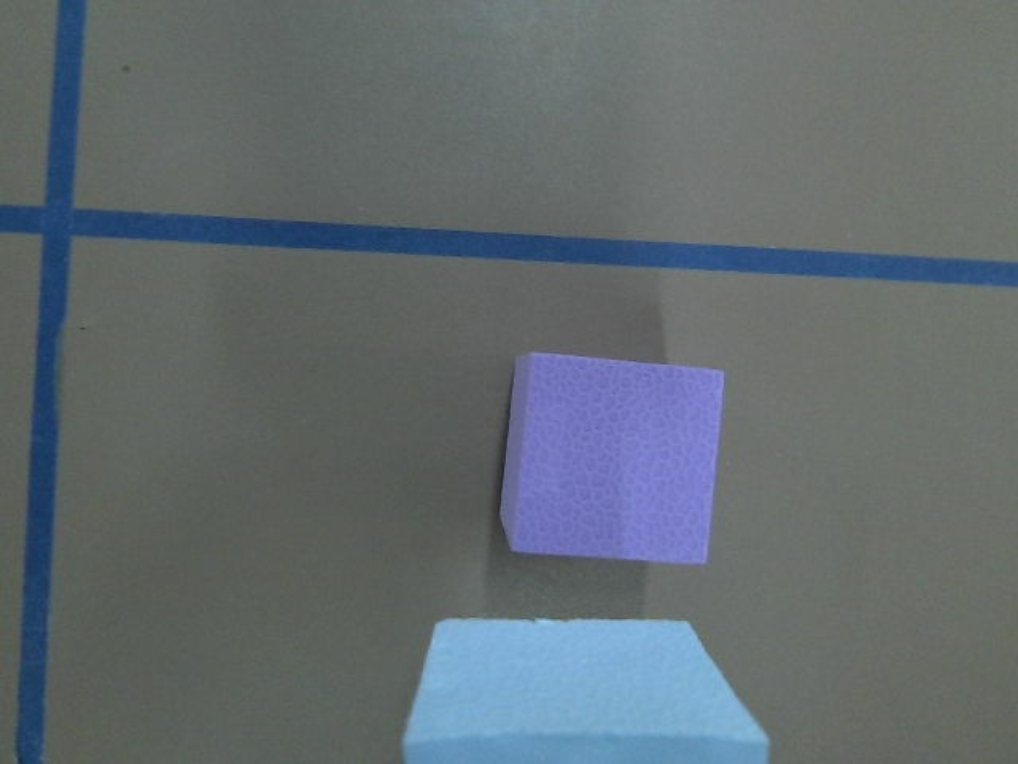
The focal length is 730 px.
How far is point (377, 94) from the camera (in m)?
0.28
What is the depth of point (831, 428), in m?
0.29
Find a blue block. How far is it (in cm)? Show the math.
Position in the image: (482, 688)
Endpoints: (419, 691), (732, 691)
Size in pixels = 732 - 419 = 313 px
True size ~ 5.9 cm
Depth = focal length * true size / size in pixels = 730 * 5.9 / 313 = 13.8 cm
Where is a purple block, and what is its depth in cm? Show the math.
Position in the image: (613, 438)
Endpoints: (602, 556), (620, 362)
Size in pixels = sqrt((620 - 602)**2 + (556 - 362)**2) = 195 px
True size ~ 5.9 cm
Depth = focal length * true size / size in pixels = 730 * 5.9 / 195 = 22.1 cm
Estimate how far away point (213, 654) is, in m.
0.27
